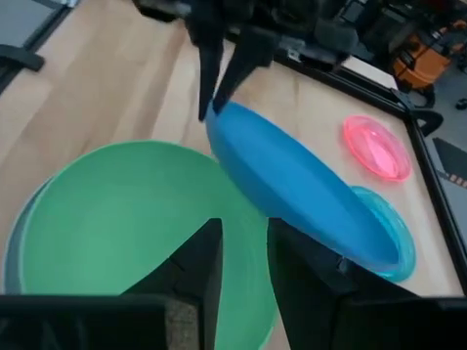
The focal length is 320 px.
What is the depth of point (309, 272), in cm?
7.0
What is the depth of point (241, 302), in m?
0.32
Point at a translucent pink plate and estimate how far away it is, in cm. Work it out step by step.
Location: (377, 148)
Edges: (344, 121), (408, 175)
Apparent span = √((408 − 344)² + (175 − 121)²) = 84 px
Real span ≈ 16.1 cm
Distance from the camera = focal length × real span ÷ apparent span = 320 × 16.1 ÷ 84 = 61.3 cm
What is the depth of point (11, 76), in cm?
39.9
